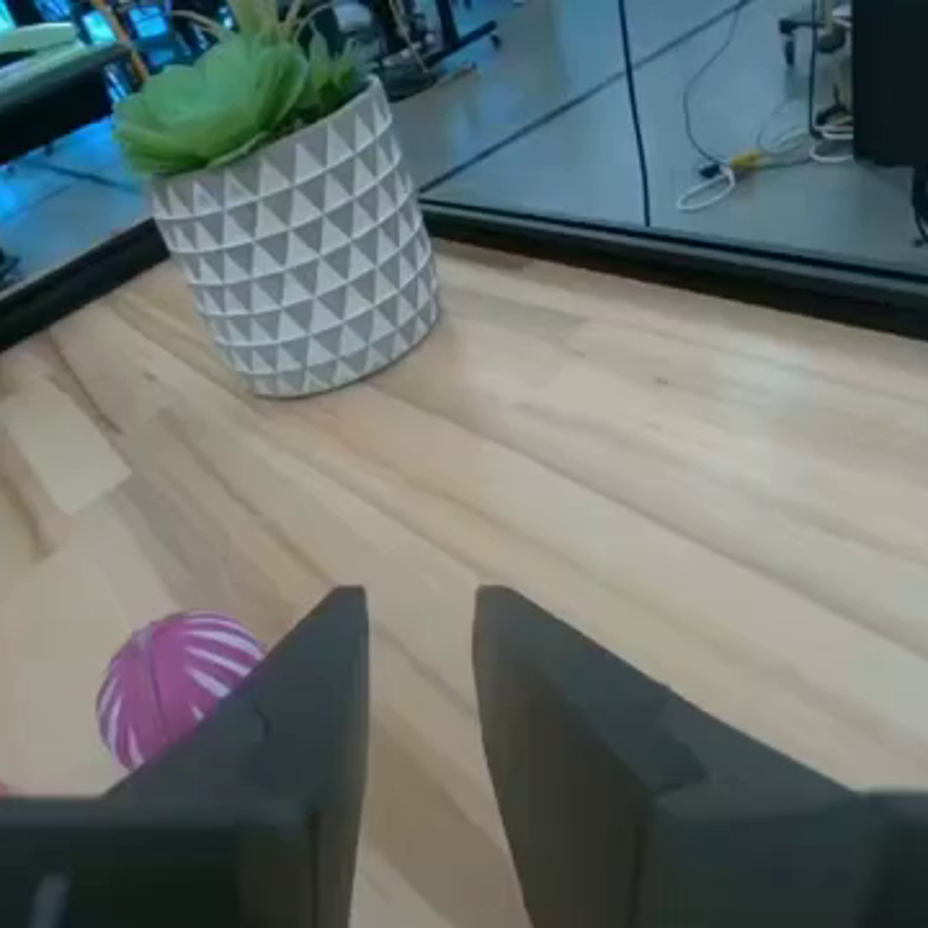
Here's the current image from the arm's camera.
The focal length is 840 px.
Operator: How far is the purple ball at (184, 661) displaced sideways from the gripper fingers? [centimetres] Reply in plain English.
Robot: About 6.2 centimeters to the left.
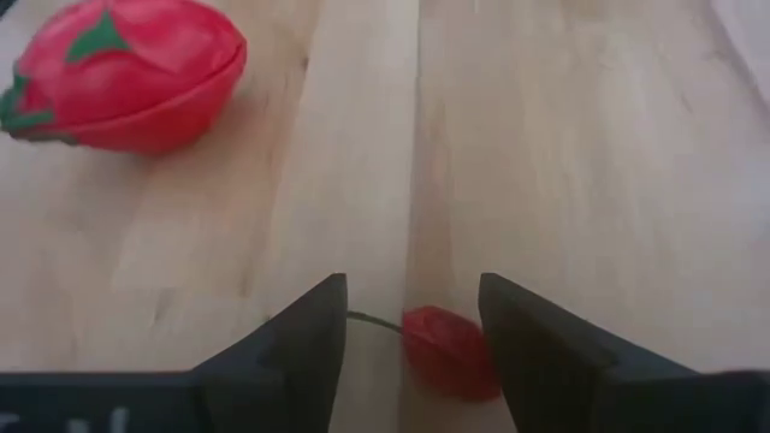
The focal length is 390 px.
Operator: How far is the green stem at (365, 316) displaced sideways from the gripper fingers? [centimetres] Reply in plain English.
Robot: About 1.5 centimeters to the left.
